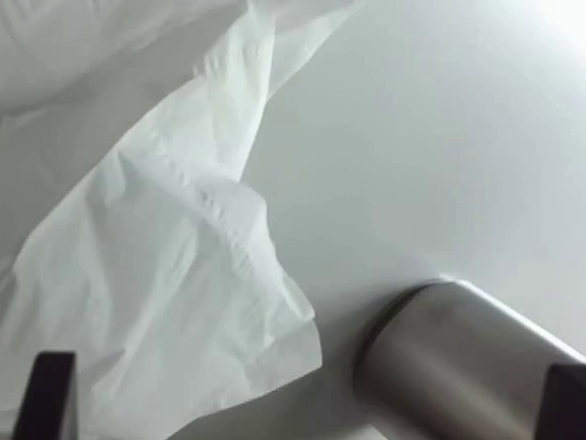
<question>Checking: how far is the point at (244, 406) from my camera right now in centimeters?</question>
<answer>That's 42.4 cm.</answer>
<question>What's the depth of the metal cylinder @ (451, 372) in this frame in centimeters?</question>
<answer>Estimated at 43.4 cm.</answer>
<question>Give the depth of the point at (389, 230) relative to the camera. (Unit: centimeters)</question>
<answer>43.0 cm or so.</answer>
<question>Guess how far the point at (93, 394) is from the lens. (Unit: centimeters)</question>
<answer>Around 23.9 cm.</answer>
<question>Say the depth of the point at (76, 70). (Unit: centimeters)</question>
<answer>Looks like 27.7 cm.</answer>
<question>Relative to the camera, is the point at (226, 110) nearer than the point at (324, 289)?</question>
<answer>Yes</answer>
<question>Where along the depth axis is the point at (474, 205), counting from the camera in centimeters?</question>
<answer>The depth is 46.3 cm.</answer>
